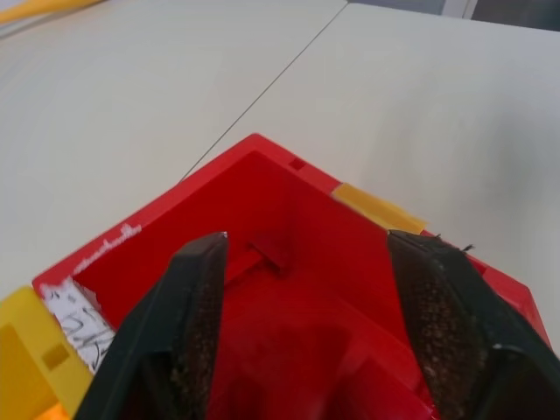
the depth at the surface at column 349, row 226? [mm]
148 millimeters.

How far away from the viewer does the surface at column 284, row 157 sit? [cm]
16.2 centimeters.

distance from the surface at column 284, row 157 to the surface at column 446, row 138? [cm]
19.2 centimeters.

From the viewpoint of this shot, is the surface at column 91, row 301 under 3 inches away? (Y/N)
N.

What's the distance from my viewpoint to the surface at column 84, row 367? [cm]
10.4 centimeters.

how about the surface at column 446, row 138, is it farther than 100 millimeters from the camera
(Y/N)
Y.

